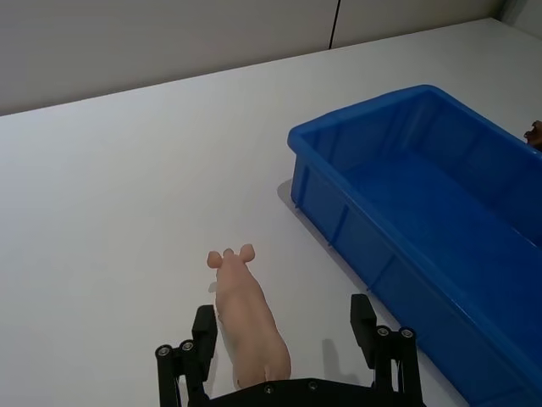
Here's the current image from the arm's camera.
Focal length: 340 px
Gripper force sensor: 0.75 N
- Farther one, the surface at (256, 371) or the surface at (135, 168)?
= surface at (135, 168)
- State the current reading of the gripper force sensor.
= 0.75 N
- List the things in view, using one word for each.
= Pig, bin, gripper, table, wall
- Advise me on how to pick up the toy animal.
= Close the fingers gently around the middle of its body and lift it straight up.
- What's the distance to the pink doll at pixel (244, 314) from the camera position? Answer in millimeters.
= 188
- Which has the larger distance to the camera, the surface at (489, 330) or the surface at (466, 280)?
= surface at (466, 280)
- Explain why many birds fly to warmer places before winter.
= They migrate mainly because food becomes scarce where they live when it gets cold.
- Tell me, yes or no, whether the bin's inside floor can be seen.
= Yes, it can.
